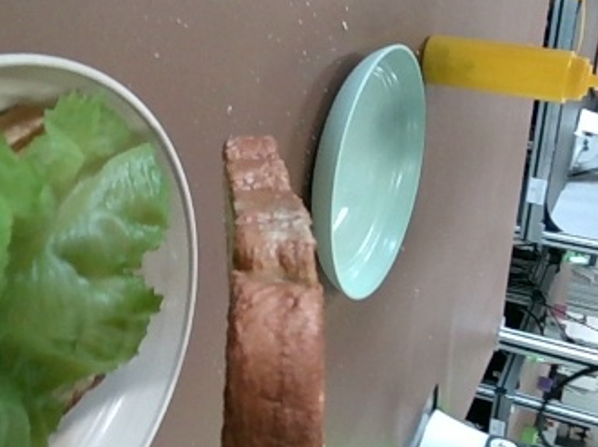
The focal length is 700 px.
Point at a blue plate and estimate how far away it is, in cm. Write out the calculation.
Location: (368, 160)
Opposite edges: (343, 292), (392, 45)
Size in the image = √((392 - 343)² + (292 - 45)²) = 252 px
Real size ≈ 19.7 cm
Depth = focal length × real size / size in the image = 700 × 19.7 / 252 = 54.7 cm
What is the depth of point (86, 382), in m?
0.280
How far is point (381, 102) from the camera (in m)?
0.574
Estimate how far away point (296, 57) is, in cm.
44.3
